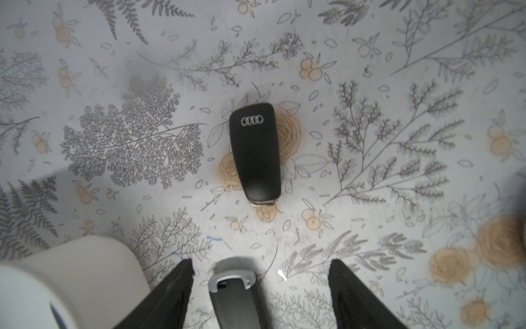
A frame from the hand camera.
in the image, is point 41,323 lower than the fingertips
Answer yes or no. Yes.
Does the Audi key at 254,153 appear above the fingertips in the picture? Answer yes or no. Yes.
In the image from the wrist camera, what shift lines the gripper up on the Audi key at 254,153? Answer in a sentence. Depth aside, aligning with the Audi key at 254,153 needs a move of 0.2 inches to the left and 1.4 inches up.
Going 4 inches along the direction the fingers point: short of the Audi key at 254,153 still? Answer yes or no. no
